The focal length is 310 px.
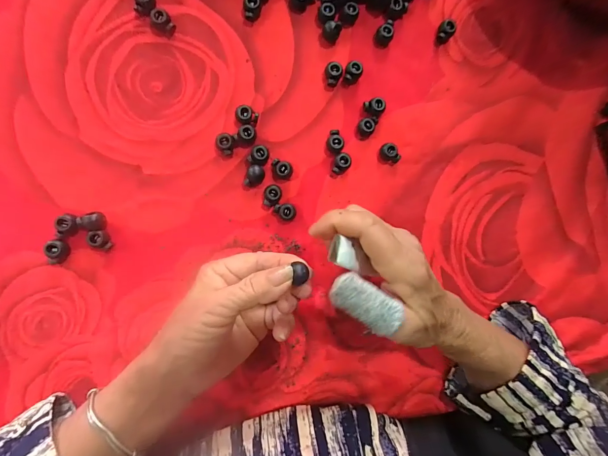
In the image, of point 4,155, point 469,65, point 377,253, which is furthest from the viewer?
point 469,65

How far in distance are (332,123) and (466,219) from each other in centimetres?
15.6

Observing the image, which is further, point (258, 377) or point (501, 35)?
point (501, 35)

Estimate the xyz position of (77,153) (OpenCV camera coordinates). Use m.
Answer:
(-0.181, -0.060, 0.251)

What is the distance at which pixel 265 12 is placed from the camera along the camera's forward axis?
27.2 centimetres

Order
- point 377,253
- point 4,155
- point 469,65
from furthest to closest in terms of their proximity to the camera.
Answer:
1. point 469,65
2. point 4,155
3. point 377,253

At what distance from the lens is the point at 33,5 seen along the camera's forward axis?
0.244 m

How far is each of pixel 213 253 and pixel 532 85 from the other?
0.347m

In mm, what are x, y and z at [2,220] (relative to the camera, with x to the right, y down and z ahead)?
(-232, -6, 242)

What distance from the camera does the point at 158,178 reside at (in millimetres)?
260

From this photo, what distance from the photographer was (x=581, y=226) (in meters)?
0.311

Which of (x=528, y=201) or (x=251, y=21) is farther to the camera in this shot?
(x=528, y=201)

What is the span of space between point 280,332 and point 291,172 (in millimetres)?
134

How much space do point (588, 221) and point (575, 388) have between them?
16.3 centimetres

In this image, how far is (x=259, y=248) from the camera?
275 millimetres

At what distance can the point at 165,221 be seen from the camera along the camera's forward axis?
262 millimetres

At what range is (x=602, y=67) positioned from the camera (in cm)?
31.2

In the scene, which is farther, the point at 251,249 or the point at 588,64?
the point at 588,64

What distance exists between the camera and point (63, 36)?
0.247 m

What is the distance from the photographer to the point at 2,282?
24.4 centimetres

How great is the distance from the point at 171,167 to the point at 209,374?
16.4 centimetres

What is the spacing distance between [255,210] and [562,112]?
31.8cm

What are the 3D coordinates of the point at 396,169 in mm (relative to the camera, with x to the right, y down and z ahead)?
(85, -53, 287)
